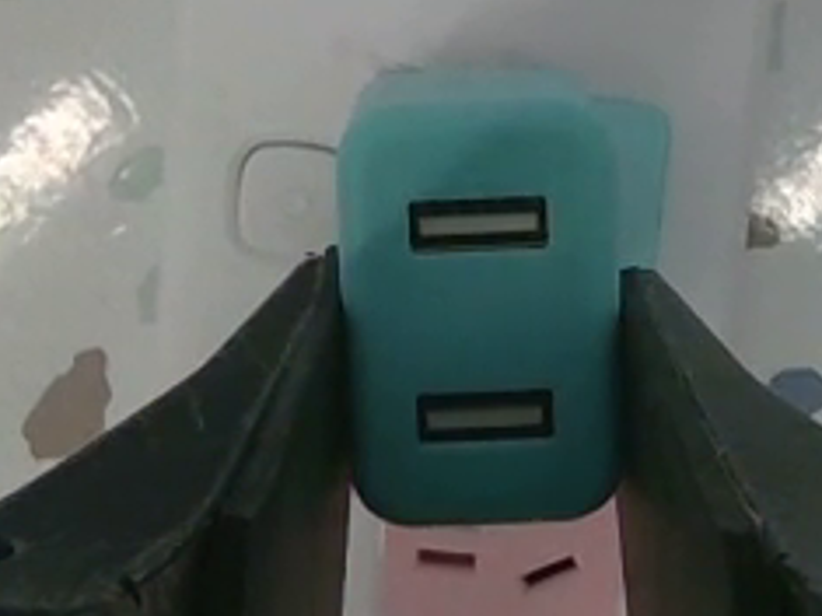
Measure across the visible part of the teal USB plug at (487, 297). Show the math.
Actual size ≈ 2.6 cm
Endpoints: (344, 297), (617, 297)
Apparent size = 617 - 344 = 273 px
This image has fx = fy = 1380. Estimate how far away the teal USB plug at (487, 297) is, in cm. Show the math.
Depth = focal length * actual size / apparent size = 1380 * 2.6 / 273 = 13.1 cm
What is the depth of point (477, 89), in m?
0.136
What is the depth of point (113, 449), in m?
0.094
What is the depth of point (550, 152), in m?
0.128
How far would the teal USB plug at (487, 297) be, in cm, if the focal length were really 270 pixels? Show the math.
Depth = focal length * actual size / apparent size = 270 * 2.6 / 273 = 2.6 cm
